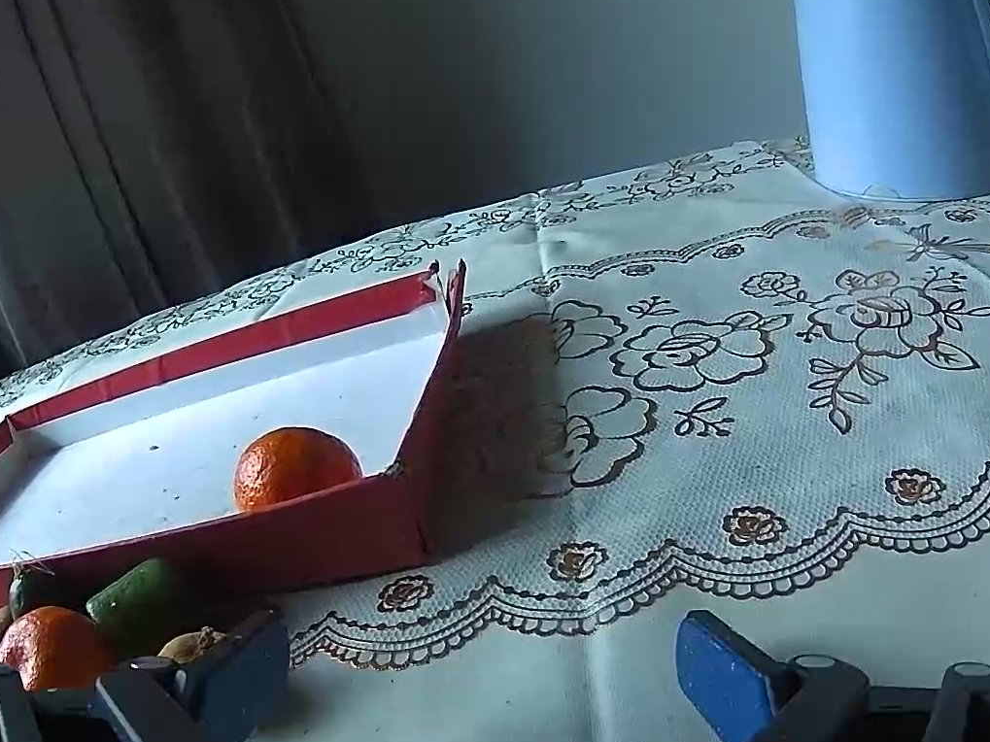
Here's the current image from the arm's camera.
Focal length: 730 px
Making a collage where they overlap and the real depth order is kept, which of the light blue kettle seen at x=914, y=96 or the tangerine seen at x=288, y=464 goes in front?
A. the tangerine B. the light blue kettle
A
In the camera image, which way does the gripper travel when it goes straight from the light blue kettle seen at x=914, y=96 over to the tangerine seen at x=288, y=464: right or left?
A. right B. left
B
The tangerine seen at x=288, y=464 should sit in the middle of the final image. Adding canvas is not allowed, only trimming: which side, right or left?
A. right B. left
A
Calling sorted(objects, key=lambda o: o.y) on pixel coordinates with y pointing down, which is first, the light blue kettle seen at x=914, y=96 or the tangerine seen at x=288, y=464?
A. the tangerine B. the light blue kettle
B
